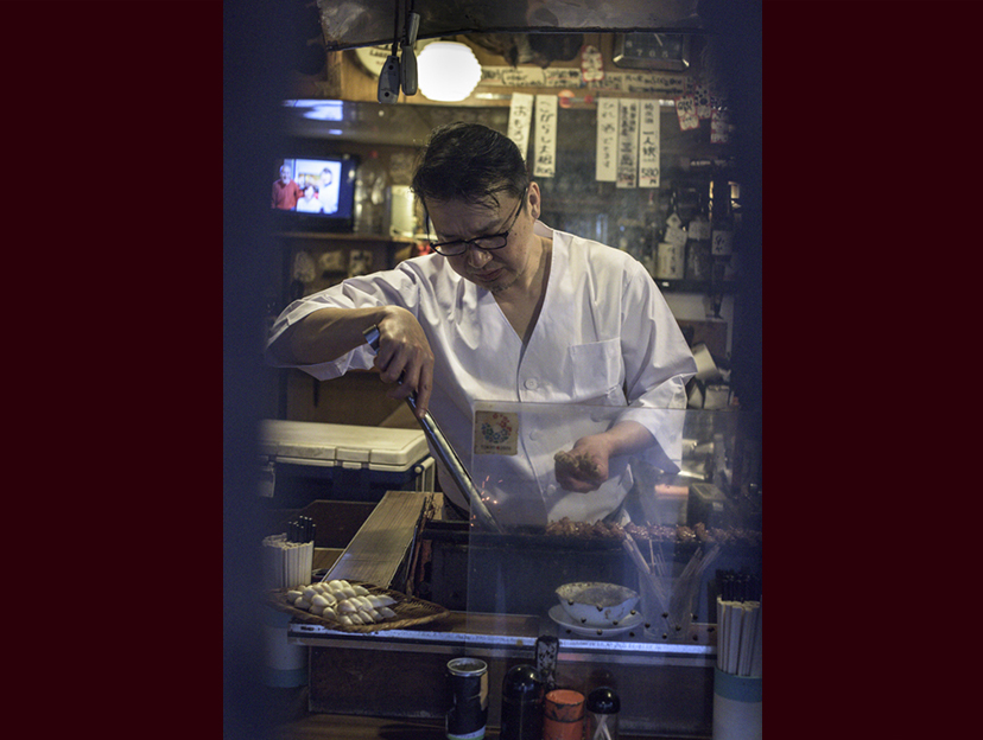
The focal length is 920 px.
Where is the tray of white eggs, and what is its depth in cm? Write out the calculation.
Pixel: (354, 605)
Opposite edges: (268, 600), (449, 612)
Size in pixels = √((449 - 268)² + (612 - 600)²) = 181 px
Actual size ≈ 24.1 cm
Distance from the camera = focal length × actual size / size in pixels = 920 × 24.1 / 181 = 122.5 cm
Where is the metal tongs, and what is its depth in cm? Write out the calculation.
Pixel: (444, 452)
Opposite edges: (368, 329), (499, 533)
Size in pixels = √((499 - 368)² + (533 - 329)²) = 242 px
Actual size ≈ 34.5 cm
Distance from the camera = focal length × actual size / size in pixels = 920 × 34.5 / 242 = 131.2 cm
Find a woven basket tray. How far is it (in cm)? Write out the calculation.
Pixel: (399, 622)
Opposite edges: (266, 600), (449, 612)
Size in pixels = √((449 - 266)² + (612 - 600)²) = 183 px
Actual size ≈ 24.5 cm
Distance from the camera = focal length × actual size / size in pixels = 920 × 24.5 / 183 = 123.2 cm
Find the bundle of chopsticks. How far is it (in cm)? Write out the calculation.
Pixel: (739, 624)
Opposite edges: (736, 573), (741, 675)
Size in pixels = √((741 - 736)² + (675 - 573)²) = 102 px
Actual size ≈ 13.1 cm
Distance from the camera = focal length × actual size / size in pixels = 920 × 13.1 / 102 = 118.2 cm
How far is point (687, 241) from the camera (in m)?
1.330
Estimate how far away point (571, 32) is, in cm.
136.8
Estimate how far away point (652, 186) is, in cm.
134.7
